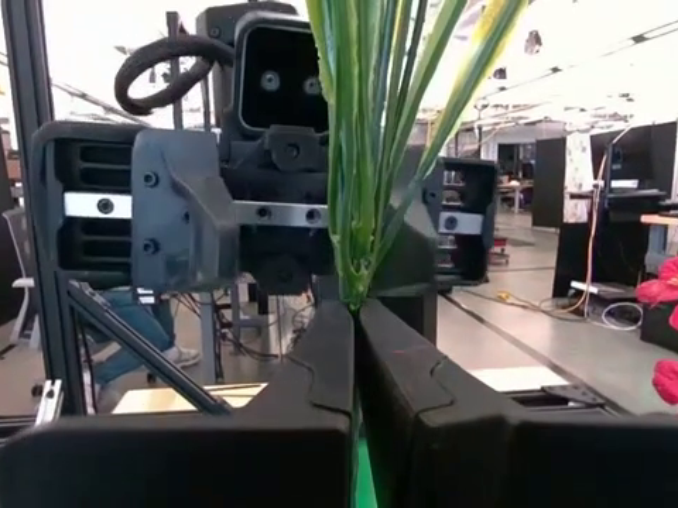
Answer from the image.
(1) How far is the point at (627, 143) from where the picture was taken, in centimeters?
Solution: 363.5
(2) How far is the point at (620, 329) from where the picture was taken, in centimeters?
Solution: 345.7
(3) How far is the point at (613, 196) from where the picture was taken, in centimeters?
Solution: 366.5
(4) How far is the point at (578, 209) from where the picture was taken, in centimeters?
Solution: 388.2
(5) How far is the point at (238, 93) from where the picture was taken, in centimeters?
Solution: 17.6
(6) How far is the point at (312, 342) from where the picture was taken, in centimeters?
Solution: 8.2
